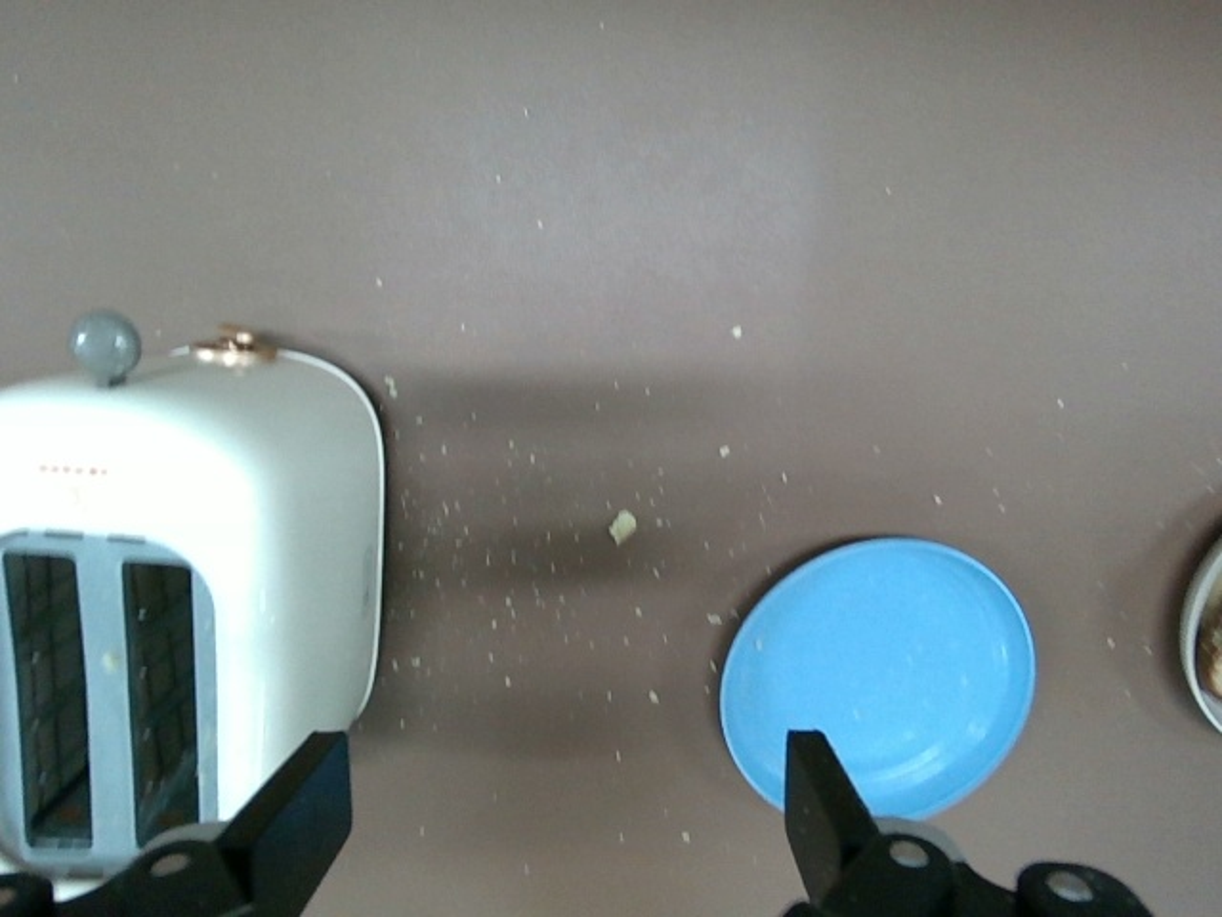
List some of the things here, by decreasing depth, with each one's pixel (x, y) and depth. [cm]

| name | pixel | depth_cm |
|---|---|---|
| blue plate | [915, 660] | 47.2 |
| bread crumb | [623, 526] | 44.4 |
| white toaster | [191, 537] | 26.6 |

